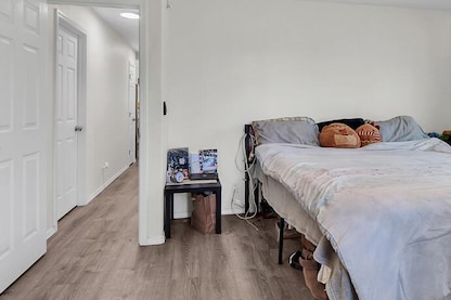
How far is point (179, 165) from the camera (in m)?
3.205
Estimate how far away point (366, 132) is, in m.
3.348
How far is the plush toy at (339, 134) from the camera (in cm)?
319.1
